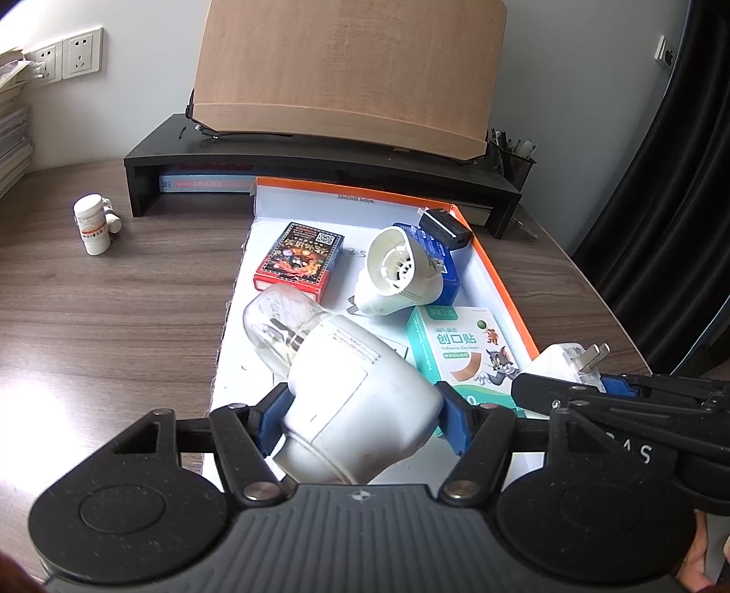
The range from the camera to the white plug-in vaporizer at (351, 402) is eleven centimetres.
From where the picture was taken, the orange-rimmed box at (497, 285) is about twenty-eight centimetres away.
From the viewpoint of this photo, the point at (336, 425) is eleven centimetres away.
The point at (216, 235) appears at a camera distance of thirty-three centimetres.
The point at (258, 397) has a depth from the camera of twenty-one centimetres.
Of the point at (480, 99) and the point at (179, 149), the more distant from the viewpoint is the point at (480, 99).
